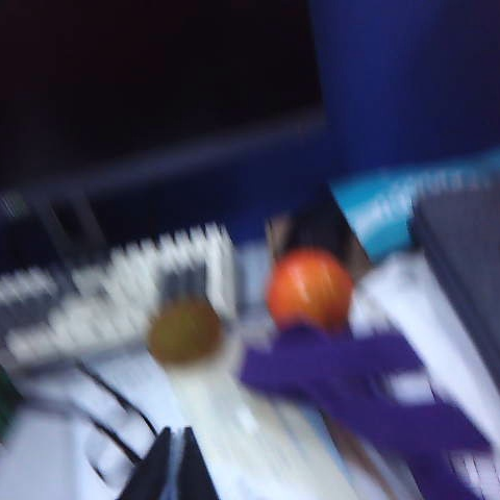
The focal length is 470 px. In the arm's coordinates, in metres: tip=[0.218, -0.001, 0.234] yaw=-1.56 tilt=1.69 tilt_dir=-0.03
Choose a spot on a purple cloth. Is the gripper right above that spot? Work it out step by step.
Purple cloth: pixel (360, 391)
Spot straight below the gripper: below the picture
Offset right in the picture ≈ 0.054 m
Offset up in the picture ≈ 0.171 m
Picture right, in the arm's axes = (cos(yaw), sin(yaw)) = (cos(-1.56), sin(-1.56)) = (0.011, -1.000)
Picture up, in the arm's axes = (-sin(yaw), cos(yaw)) = (1.000, 0.011)
Move = offset right · picture right + offset up · picture up = 0.054 · (0.011, -1.000) + 0.171 · (1.000, 0.011) = (0.172, -0.052) m
Goal = tip + move = (0.218, -0.001) + (0.172, -0.052) = (0.390, -0.053) m
Length of the move = √(0.172² + (-0.052)²) = 0.180 m
Lined up (within 0.02 m)? 0.180 ≥ 0.02, so no
